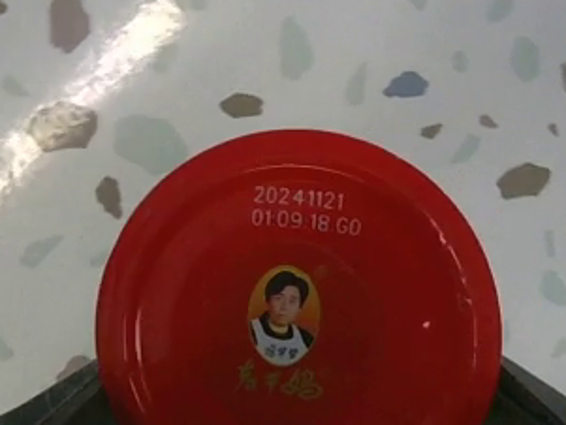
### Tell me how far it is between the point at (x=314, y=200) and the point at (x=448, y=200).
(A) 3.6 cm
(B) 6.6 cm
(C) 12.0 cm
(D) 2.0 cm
(D)

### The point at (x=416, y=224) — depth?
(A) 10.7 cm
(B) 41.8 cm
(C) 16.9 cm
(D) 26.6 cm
(A)

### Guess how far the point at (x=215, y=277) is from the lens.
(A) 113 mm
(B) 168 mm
(A)

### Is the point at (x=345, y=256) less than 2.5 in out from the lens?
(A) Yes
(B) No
(B)

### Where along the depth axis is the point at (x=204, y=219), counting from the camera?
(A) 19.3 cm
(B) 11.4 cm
(B)

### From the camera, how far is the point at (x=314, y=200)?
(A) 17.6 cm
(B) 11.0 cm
(B)

